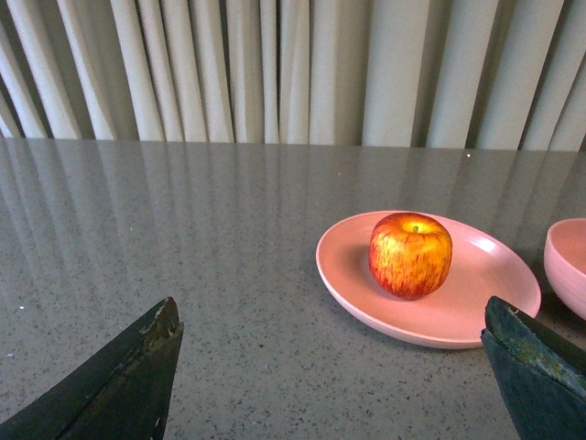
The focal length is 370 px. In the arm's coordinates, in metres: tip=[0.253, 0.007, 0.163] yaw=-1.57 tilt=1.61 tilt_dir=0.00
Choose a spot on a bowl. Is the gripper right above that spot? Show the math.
Bowl: at (569, 286)
Spot straight below the gripper: below the image
Offset right in the image ≈ 0.214 m
Offset up in the image ≈ 0.150 m
Image right, in the arm's axes = (cos(yaw), sin(yaw)) = (cos(-1.57), sin(-1.57)) = (0.001, -1.000)
Image up, in the arm's axes = (-sin(yaw), cos(yaw)) = (1.000, 0.001)
Move = offset right · image right + offset up · image up = 0.214 · (0.001, -1.000) + 0.150 · (1.000, 0.001) = (0.150, -0.214) m
Goal = tip + move = (0.253, 0.007) + (0.150, -0.214) = (0.403, -0.207) m
Distance to move = √(0.150² + (-0.214)²) = 0.261 m
Lined up (within 0.02 m)? 0.261 ≥ 0.02, so no
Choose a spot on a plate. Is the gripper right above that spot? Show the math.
Plate: at (444, 320)
Spot straight below the gripper: below the image
Offset right in the image ≈ 0.125 m
Offset up in the image ≈ 0.154 m
Image right, in the arm's axes = (cos(yaw), sin(yaw)) = (cos(-1.57), sin(-1.57)) = (0.001, -1.000)
Image up, in the arm's axes = (-sin(yaw), cos(yaw)) = (1.000, 0.001)
Move = offset right · image right + offset up · image up = 0.125 · (0.001, -1.000) + 0.154 · (1.000, 0.001) = (0.154, -0.125) m
Goal = tip + move = (0.253, 0.007) + (0.154, -0.125) = (0.407, -0.118) m
Distance to move = √(0.154² + (-0.125)²) = 0.198 m
Lined up (within 0.02 m)? 0.198 ≥ 0.02, so no
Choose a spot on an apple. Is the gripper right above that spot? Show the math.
Apple: at (409, 251)
Spot straight below the gripper: below the image
Offset right in the image ≈ 0.088 m
Offset up in the image ≈ 0.167 m
Image right, in the arm's axes = (cos(yaw), sin(yaw)) = (cos(-1.57), sin(-1.57)) = (0.001, -1.000)
Image up, in the arm's axes = (-sin(yaw), cos(yaw)) = (1.000, 0.001)
Move = offset right · image right + offset up · image up = 0.088 · (0.001, -1.000) + 0.167 · (1.000, 0.001) = (0.167, -0.088) m
Goal = tip + move = (0.253, 0.007) + (0.167, -0.088) = (0.420, -0.081) m
Distance to move = √(0.167² + (-0.088)²) = 0.189 m
Lined up (within 0.02 m)? 0.189 ≥ 0.02, so no
